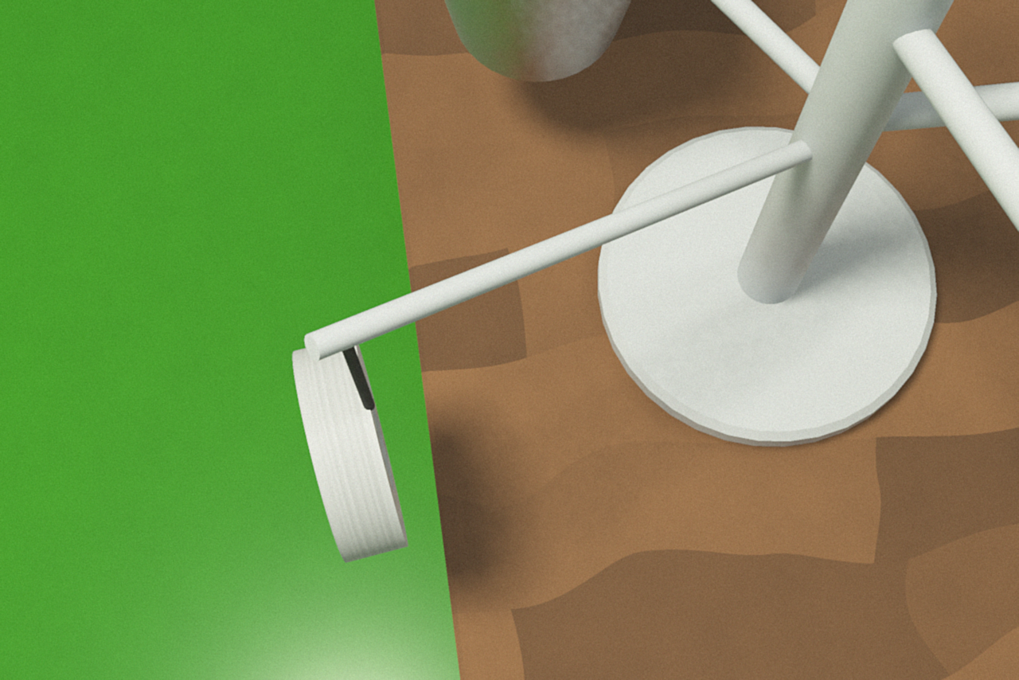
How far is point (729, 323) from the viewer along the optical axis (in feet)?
1.710

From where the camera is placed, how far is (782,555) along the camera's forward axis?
50.7 centimetres

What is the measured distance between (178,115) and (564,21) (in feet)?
3.377

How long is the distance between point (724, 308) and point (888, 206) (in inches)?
3.08

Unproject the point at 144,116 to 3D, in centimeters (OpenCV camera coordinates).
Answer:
(-37.1, -22.7, 139.9)

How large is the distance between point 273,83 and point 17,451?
0.446 metres

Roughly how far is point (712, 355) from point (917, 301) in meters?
0.082

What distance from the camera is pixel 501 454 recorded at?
0.520 metres

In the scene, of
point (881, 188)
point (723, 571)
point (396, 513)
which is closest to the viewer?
point (396, 513)

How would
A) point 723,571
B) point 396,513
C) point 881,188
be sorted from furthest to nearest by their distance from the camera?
point 881,188
point 723,571
point 396,513

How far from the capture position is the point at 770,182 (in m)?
0.540

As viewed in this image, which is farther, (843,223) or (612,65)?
(612,65)

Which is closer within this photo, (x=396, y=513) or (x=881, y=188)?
(x=396, y=513)

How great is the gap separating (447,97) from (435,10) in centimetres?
4.2

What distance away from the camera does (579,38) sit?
18.08 inches

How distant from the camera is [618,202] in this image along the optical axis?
0.553 meters

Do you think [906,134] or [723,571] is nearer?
[723,571]

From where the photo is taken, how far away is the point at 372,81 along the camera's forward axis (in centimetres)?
141.0

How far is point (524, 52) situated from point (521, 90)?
0.340 feet

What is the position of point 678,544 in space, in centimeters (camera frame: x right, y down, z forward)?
(6.3, 7.6, 50.9)

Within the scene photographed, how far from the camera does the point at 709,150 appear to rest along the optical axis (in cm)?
54.4

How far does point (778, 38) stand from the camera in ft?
1.302

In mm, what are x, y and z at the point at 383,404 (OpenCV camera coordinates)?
(-119, 61, 1300)
